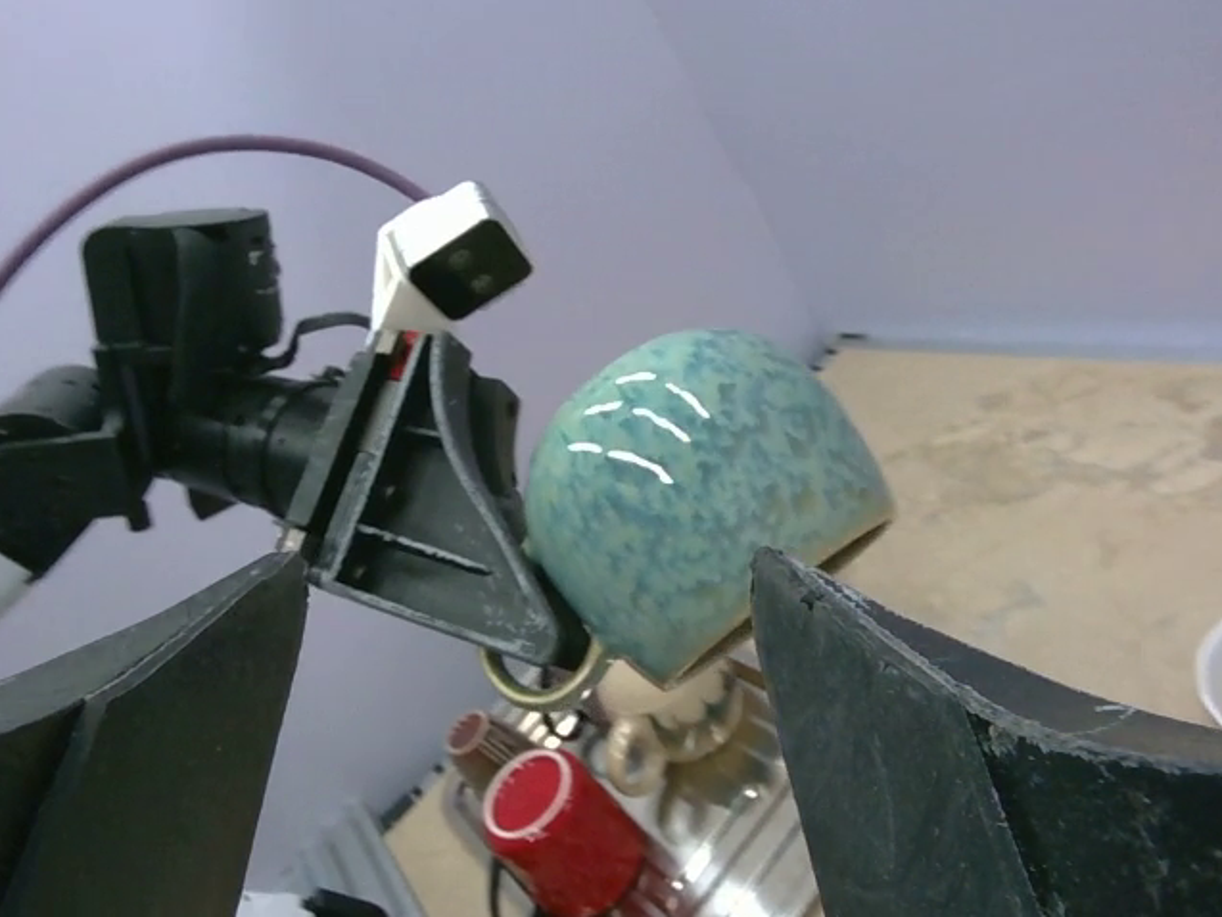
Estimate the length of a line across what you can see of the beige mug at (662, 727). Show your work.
Real span ≈ 9.9 cm
Opposite edges: (609, 729), (740, 726)
Span in the image = sqrt((740 - 609)^2 + (729 - 726)^2) = 131 px
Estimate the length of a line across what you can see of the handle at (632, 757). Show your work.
Real span ≈ 5.9 cm
Opposite edges: (616, 723), (650, 792)
Span in the image = sqrt((650 - 616)^2 + (792 - 723)^2) = 77 px
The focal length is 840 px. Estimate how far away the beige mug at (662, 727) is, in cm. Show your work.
Distance from the camera = focal length * real span / span in the image = 840 * 9.9 / 131 = 63.5 cm
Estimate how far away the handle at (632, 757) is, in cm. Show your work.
Distance from the camera = focal length * real span / span in the image = 840 * 5.9 / 77 = 64.4 cm
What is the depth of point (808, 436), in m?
0.244
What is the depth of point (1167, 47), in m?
0.523
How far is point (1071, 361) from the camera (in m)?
0.702
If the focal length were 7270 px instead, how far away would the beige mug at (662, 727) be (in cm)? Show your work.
Distance from the camera = focal length * real span / span in the image = 7270 * 9.9 / 131 = 549.4 cm
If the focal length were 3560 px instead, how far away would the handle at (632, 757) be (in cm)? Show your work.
Distance from the camera = focal length * real span / span in the image = 3560 * 5.9 / 77 = 272.8 cm
